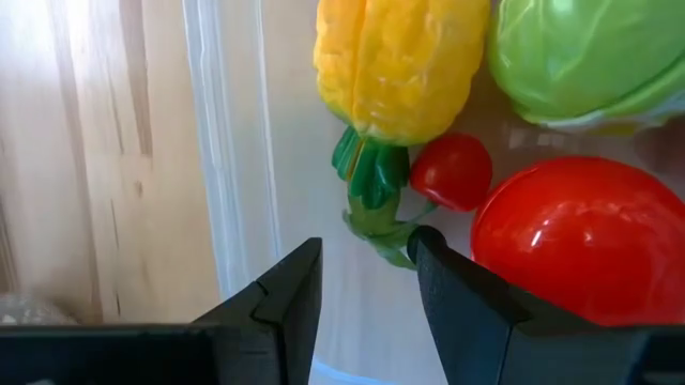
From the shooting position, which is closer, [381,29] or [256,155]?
[381,29]

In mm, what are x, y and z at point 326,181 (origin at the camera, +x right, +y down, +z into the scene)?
(-8, -6, 144)

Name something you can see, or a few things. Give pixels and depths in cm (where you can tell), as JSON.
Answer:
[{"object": "big red tomato", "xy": [583, 241], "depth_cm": 8.3}, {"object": "yellow corn", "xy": [396, 65], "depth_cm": 8.8}, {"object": "small red cherry", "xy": [453, 171], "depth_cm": 10.7}, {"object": "green cabbage", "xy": [583, 54]}]

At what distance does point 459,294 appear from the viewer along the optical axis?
77mm

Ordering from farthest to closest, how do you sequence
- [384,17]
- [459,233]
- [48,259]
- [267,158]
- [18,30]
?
1. [48,259]
2. [18,30]
3. [267,158]
4. [459,233]
5. [384,17]

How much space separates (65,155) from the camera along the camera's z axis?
0.589 feet

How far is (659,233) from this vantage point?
8.0 centimetres

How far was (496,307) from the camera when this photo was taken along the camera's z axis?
0.06 metres

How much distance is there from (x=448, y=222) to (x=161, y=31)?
0.481 feet

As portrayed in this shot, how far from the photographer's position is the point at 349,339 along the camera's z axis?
156 mm

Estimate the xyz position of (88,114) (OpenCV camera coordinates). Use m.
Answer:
(-0.128, -0.040, 0.170)

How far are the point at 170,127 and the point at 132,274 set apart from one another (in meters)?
0.08

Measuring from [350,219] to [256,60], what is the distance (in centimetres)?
7.8

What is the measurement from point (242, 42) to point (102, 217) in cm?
12.0

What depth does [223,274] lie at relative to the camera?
0.549 feet

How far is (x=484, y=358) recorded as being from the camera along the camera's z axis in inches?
2.66

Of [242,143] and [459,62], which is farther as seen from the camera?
[242,143]

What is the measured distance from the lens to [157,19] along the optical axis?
0.15 meters
